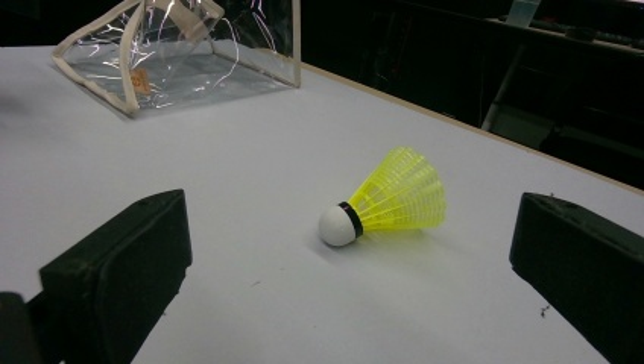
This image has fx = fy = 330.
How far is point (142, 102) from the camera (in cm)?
36.4
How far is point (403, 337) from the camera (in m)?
0.18
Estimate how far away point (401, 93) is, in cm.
206.0
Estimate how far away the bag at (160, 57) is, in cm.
42.9
